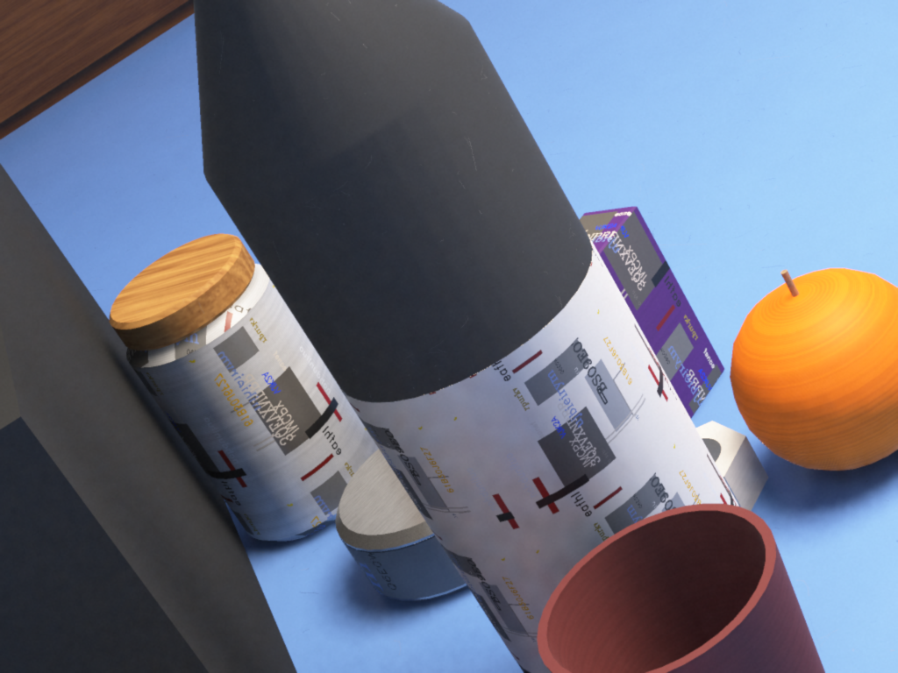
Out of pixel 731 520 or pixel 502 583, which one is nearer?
pixel 731 520

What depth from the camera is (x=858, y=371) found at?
69.2 cm

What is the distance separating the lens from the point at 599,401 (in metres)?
0.601

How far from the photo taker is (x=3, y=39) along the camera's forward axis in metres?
1.674

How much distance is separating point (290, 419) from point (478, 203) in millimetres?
312

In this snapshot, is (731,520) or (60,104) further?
(60,104)

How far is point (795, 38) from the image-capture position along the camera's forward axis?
3.509 feet

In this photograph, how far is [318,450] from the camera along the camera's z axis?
87.3cm

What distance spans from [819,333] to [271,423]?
0.261 m

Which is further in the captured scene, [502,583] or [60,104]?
[60,104]

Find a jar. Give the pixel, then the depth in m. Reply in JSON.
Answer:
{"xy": [242, 386], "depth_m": 0.852}

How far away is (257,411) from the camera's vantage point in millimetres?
858

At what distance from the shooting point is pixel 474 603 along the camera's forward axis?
30.87 inches

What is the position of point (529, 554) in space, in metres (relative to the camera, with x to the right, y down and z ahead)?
(0.024, 0.065, 0.615)

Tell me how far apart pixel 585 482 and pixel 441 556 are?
0.188m

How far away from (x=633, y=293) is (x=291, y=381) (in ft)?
0.518

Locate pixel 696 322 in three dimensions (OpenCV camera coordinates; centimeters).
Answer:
(9.9, -0.5, 82.1)

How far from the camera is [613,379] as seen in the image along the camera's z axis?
23.80 inches
